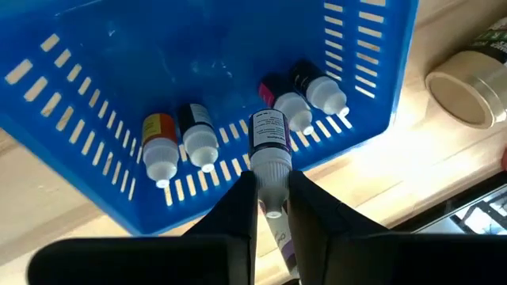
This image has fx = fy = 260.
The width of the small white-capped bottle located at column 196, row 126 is 16 mm.
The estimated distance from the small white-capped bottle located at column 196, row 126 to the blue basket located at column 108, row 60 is 53 mm.
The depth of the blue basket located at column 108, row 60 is 126 mm.
